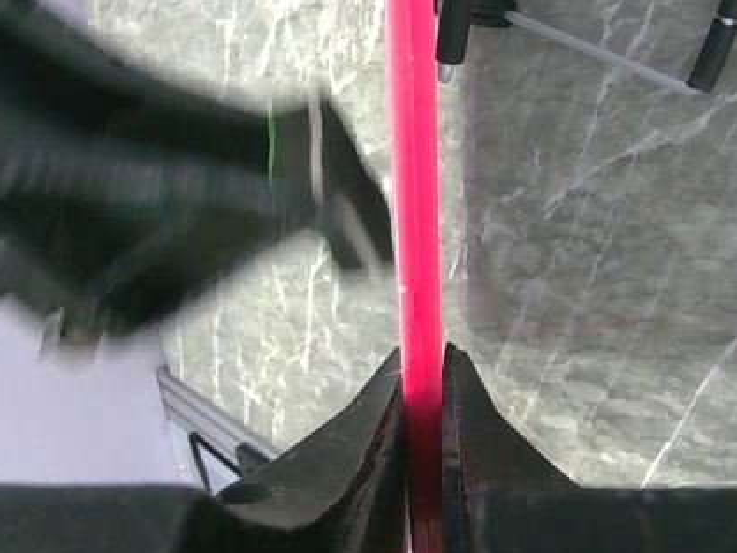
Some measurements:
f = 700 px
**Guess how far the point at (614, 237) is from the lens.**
roughly 0.323 m

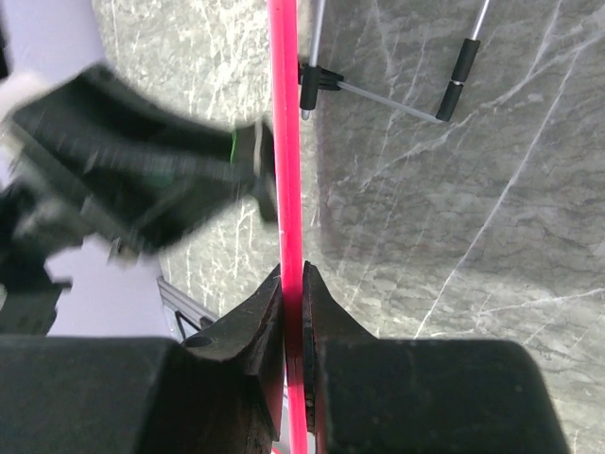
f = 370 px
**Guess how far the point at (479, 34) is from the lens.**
roughly 0.245 m

